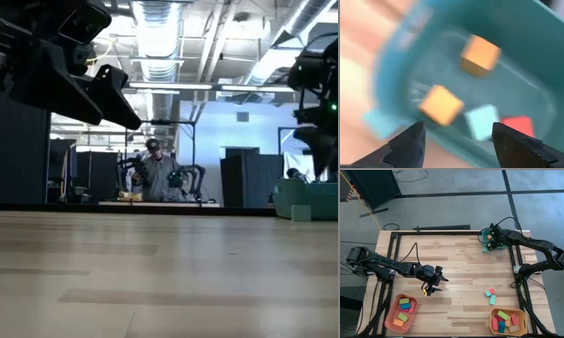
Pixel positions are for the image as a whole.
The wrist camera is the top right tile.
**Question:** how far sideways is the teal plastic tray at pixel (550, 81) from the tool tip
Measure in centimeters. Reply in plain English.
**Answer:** For the fingers to line up with the teal plastic tray at pixel (550, 81), the hand should shift 11.5 centimeters to the right.

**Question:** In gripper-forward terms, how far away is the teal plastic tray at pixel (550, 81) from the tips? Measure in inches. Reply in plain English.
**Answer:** In the gripper's forward direction, the gap from the tips to the teal plastic tray at pixel (550, 81) measures 4.1 inches.

